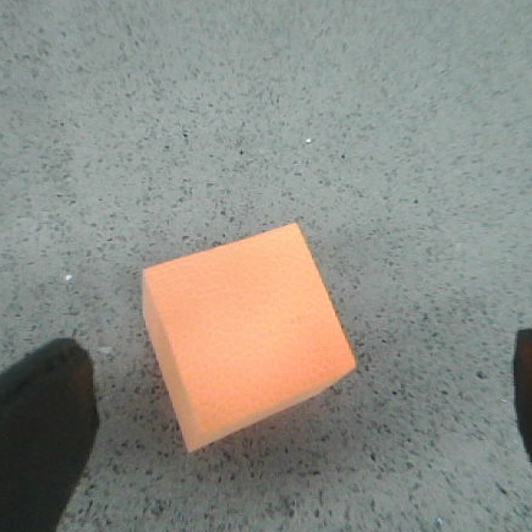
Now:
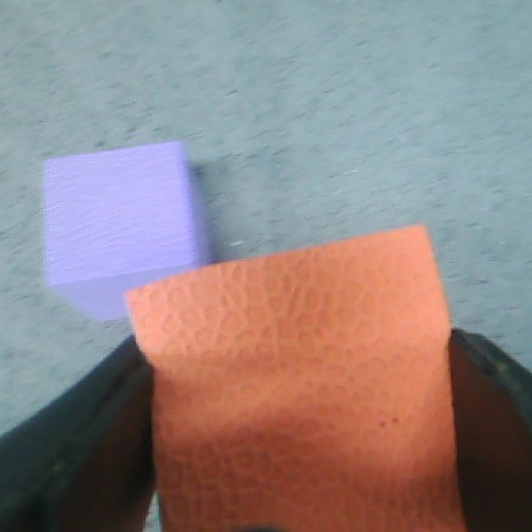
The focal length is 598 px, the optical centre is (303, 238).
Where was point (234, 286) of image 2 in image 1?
moved
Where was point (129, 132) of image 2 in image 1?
out of view
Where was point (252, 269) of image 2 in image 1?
moved
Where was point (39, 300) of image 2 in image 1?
out of view
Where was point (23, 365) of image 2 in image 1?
out of view
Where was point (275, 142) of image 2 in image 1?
out of view
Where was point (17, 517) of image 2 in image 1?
on the gripper
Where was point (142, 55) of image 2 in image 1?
out of view
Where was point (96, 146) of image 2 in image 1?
out of view
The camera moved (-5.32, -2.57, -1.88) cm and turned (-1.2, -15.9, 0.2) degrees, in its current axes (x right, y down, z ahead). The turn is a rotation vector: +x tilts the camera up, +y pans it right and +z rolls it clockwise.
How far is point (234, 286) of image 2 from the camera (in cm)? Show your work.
Same point in image 1: it moved, so can't triangulate
Estimated depth ≈ 10.6 cm
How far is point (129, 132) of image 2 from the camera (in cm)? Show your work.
Same point in image 1: out of view, so can't triangulate
Estimated depth ≈ 33.4 cm
